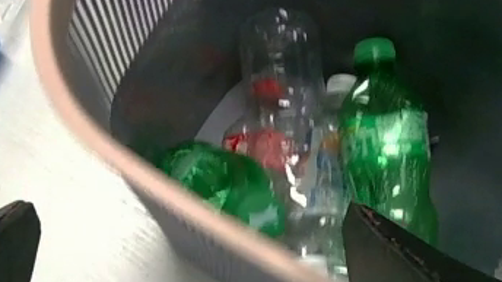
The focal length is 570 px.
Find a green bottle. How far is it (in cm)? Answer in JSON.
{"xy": [384, 122], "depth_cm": 39.2}
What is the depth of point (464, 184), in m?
0.437
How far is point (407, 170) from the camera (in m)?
0.385
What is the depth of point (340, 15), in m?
0.415
